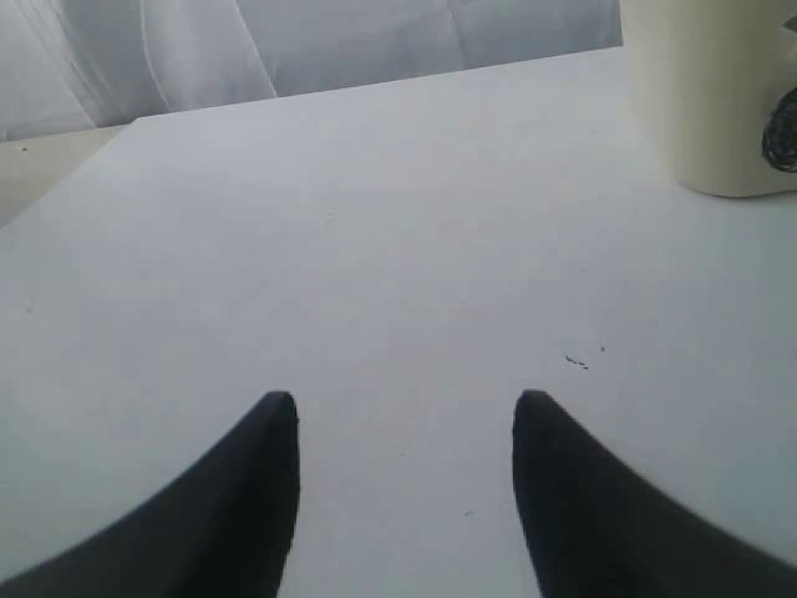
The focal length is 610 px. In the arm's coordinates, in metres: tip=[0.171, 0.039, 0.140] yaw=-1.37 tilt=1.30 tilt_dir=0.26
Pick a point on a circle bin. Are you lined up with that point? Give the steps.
Circle bin: at (710, 99)
Going straight down, the gripper lands: below the picture
Offset right in the picture ≈ 0.168 m
Offset up in the picture ≈ 0.266 m
Picture right, in the arm's axes = (cos(yaw), sin(yaw)) = (cos(-1.37), sin(-1.37)) = (0.199, -0.980)
Picture up, in the arm's axes = (-sin(yaw), cos(yaw)) = (0.980, 0.199)
Move = offset right × picture right + offset up × picture up = 0.168 × (0.199, -0.980) + 0.266 × (0.980, 0.199) = (0.294, -0.112) m
Target = tip + move = (0.171, 0.039) + (0.294, -0.112) = (0.465, -0.073) m
Length of the move = √(0.294² + (-0.112)²) = 0.315 m
Lined up (within 0.02 m)? 0.315 ≥ 0.02, so no
